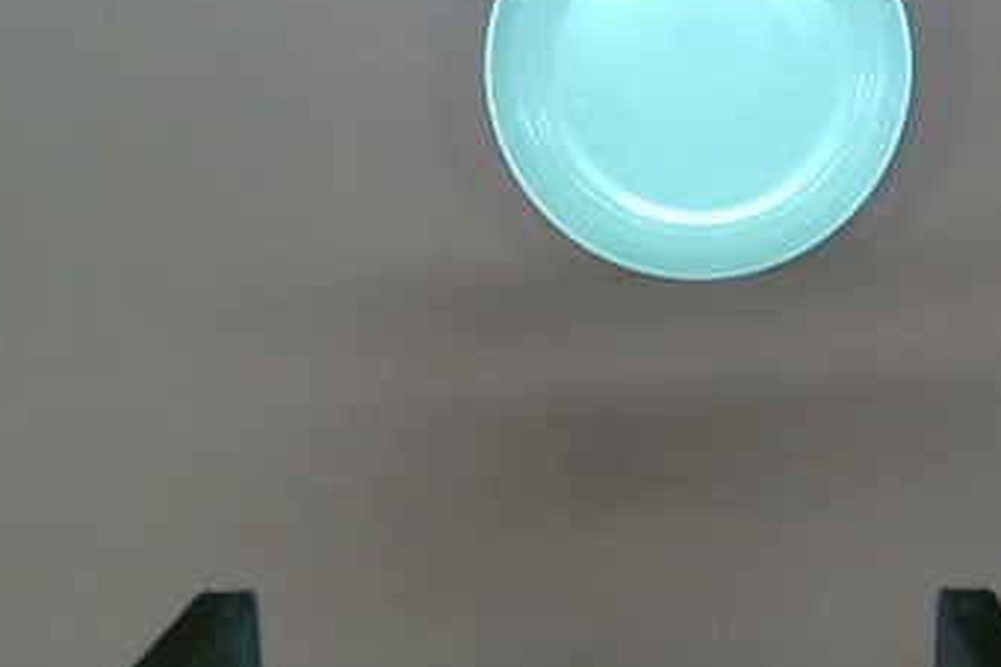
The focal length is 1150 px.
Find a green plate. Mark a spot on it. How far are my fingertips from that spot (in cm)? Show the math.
Where the fingertips would meet: pixel (601, 613), depth ≈ 16.4 cm
Green plate: pixel (701, 57), depth ≈ 55.2 cm
Ahead = object depth − fingertip depth = 55.2 − 16.4 = 38.8 cm
Right of the fingertips ≈ 2.4 cm
Down from the fingertips ≈ -12.2 cm
Distance = √(ahead² + right² + down²) = √(38.8² + 2.4² + (-12.2)²) = 40.7 cm
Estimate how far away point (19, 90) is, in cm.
56.1
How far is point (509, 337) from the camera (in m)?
0.577
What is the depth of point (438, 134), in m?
0.563
